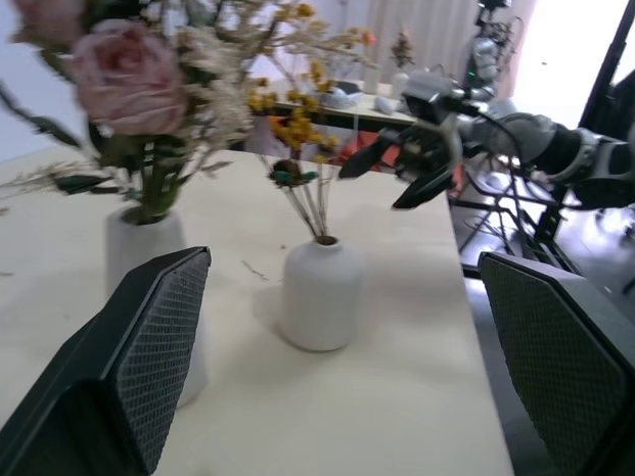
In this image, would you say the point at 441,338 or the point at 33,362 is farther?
the point at 441,338

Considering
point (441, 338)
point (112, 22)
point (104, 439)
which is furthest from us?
point (441, 338)

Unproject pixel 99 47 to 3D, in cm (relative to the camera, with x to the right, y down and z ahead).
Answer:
(-8.9, -7.8, 16.2)

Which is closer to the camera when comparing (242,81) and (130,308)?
(130,308)

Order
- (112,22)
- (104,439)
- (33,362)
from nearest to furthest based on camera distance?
(104,439), (112,22), (33,362)

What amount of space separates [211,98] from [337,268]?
197mm

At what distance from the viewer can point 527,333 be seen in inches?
3.16

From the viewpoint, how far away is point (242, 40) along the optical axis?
178 millimetres

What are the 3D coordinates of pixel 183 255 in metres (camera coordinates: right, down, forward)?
(-0.030, 0.004, 0.090)

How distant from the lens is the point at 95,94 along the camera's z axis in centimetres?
16.6

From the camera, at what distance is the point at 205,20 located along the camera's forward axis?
0.556ft

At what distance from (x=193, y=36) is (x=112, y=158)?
78 millimetres

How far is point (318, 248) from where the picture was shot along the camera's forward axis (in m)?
0.343

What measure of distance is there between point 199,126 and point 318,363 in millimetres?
233

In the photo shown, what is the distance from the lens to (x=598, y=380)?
0.061 meters

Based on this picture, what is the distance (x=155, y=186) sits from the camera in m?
0.219

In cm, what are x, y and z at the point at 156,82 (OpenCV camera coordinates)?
(-6.8, -6.6, 16.9)

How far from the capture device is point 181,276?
83 mm

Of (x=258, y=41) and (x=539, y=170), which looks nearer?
(x=258, y=41)

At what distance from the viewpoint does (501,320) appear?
9.1 centimetres

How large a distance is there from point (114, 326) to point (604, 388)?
77 mm

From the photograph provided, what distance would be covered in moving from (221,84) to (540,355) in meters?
0.153

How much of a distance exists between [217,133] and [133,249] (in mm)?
97
